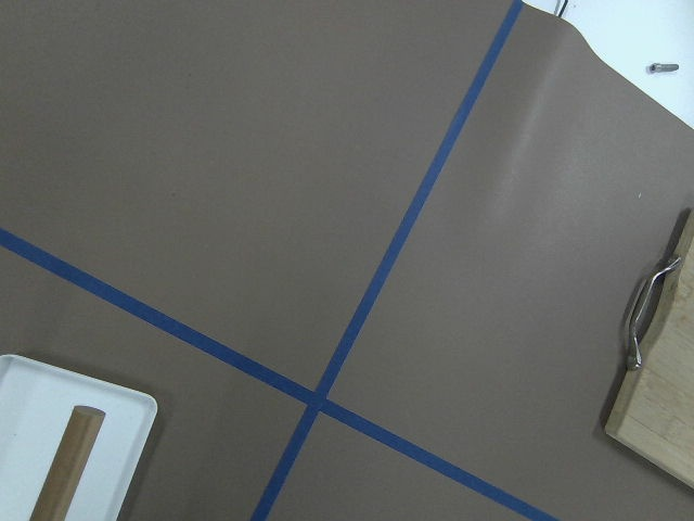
### quick check: the spot at pixel (x=205, y=224) or the spot at pixel (x=547, y=221) closer to cam? Tell me briefly.
It's the spot at pixel (x=205, y=224).

### please estimate depth for the spot at pixel (x=464, y=267)
Use inches. No need to be exact. Tell me briefly.
Estimated at 16 inches.

### Depth-wise, which is further back, the spot at pixel (x=545, y=429) or the spot at pixel (x=204, y=437)? Tell me briefly.
The spot at pixel (x=545, y=429), I'd say.

